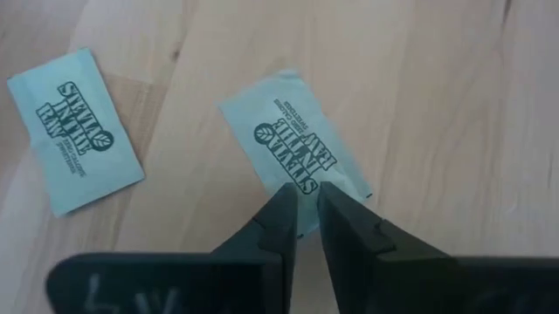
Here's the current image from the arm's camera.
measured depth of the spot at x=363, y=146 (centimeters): 10.7
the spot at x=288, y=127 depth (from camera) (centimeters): 10.7
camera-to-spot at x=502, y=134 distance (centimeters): 11.0
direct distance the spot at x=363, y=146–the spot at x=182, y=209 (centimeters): 7.0
